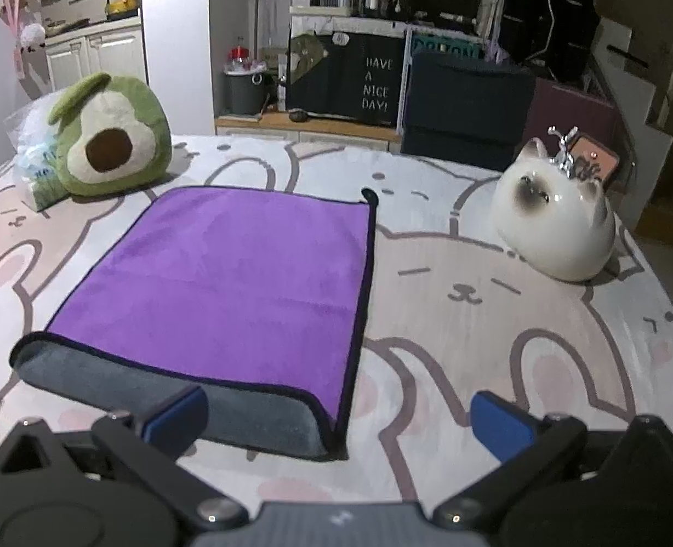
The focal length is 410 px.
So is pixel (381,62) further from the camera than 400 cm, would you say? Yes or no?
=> no
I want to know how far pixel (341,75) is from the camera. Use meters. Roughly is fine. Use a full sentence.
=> From the lens, pixel (341,75) is about 2.01 m away.
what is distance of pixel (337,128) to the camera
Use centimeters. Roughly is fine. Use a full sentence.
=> From the viewpoint of this photo, pixel (337,128) is 213 cm away.
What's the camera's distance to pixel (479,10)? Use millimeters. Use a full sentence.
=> Looking through the camera, pixel (479,10) is about 1863 mm away.
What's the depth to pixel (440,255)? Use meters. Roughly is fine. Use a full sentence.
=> Seen from the camera, pixel (440,255) lies at a depth of 0.45 m.
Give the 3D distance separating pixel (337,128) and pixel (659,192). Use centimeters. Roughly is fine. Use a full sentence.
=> The vector from pixel (337,128) to pixel (659,192) has a length of 212 cm.
